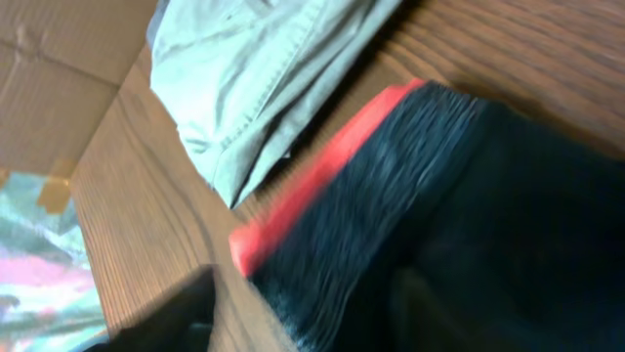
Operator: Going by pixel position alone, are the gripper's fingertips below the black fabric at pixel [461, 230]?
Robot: yes
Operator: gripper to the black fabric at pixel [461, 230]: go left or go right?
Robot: right
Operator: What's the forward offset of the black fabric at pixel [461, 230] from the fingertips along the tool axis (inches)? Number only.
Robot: 2.4
